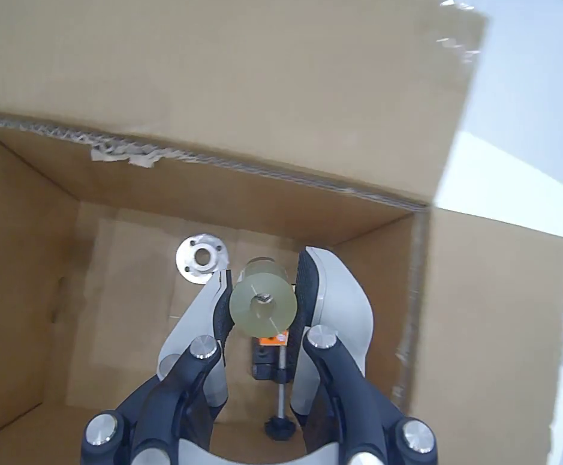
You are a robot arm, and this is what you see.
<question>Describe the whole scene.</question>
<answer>A two-fingered gripper in grey and black reaches into an open brown cardboard box, with a translucent yellowish-green cylindrical object between its fingers. Elsewhere in the box are a silver disc with holes in it and a dark tool with a metal bar and an orange part. Pale surfaces can be seen outside the box.</answer>
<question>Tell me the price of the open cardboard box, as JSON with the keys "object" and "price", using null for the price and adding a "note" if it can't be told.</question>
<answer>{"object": "open cardboard box", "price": null, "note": "The price can't be told from the photo."}</answer>
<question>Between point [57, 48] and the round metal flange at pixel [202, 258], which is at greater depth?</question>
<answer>The round metal flange at pixel [202, 258].</answer>
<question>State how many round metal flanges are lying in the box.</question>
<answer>One flange</answer>
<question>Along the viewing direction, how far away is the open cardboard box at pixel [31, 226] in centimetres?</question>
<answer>23.1 centimetres.</answer>
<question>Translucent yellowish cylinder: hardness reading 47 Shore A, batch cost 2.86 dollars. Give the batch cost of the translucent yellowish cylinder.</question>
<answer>2.86 dollars</answer>
